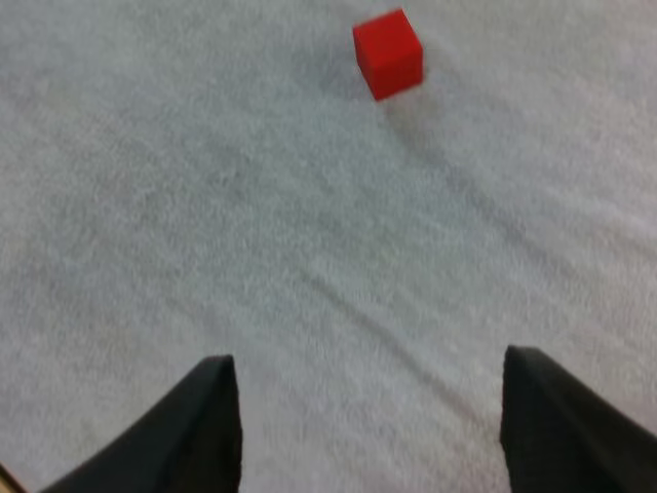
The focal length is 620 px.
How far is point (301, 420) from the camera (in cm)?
39.2
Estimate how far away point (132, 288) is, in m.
0.43
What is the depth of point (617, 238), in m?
0.41
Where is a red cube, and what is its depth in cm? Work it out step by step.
Location: (389, 52)
Edge pixels: (359, 66), (419, 41)
Apparent size = √((419 − 359)² + (66 − 41)²) = 65 px
Physical size ≈ 4.7 cm
Depth = focal length × physical size ÷ apparent size = 620 × 4.7 ÷ 65 = 44.8 cm
